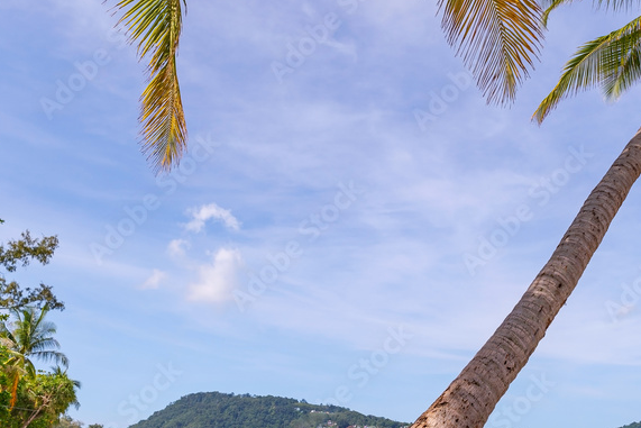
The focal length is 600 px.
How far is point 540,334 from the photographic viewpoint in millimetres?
4358

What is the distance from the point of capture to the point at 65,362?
37515mm

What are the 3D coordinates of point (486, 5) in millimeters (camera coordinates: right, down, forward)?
(1312, -1626, 4645)

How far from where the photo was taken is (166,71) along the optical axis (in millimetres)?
5836

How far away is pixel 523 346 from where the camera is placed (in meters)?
4.24

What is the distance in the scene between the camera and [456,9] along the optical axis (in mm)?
4660

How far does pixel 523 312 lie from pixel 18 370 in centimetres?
2769

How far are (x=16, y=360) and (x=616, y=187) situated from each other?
28.7 m

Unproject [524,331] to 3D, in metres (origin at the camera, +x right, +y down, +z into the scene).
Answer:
(1.53, 0.88, 4.30)

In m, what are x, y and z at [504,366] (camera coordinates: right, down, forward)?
(1.32, 1.09, 4.11)

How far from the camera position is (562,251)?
478 cm

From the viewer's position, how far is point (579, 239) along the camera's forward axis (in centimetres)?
483

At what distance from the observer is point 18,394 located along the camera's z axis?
1216 inches

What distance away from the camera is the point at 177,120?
6.19 meters
